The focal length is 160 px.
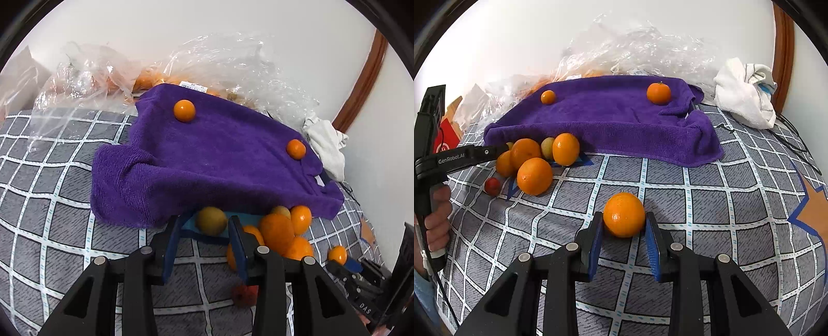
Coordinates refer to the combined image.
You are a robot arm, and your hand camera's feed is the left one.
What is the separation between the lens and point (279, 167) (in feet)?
0.79

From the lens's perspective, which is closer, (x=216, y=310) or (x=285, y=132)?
(x=216, y=310)

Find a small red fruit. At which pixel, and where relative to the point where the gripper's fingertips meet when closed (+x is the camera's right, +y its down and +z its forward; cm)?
(242, 294), offset (2.8, 5.0, -3.9)

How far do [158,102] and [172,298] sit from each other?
0.701ft

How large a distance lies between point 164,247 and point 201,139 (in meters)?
0.16

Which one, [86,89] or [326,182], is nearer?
[86,89]

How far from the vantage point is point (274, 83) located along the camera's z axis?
33.8cm

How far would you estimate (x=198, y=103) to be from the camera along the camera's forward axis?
0.843 ft

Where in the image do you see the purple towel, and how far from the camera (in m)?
(220,160), 0.196 m

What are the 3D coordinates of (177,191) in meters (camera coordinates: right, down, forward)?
(-0.020, 0.009, 0.115)

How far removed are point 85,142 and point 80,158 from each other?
26 millimetres

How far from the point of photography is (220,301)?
0.09 meters

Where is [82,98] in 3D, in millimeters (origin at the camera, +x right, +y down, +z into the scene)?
(-177, -117, 158)

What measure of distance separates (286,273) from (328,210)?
0.22 metres

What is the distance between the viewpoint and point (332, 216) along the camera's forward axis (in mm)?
210

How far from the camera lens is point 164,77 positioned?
274 mm

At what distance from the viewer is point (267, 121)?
0.30 metres

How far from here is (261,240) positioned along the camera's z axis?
0.11 metres

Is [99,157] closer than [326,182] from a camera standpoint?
Yes

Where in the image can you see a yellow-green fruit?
(211, 221)
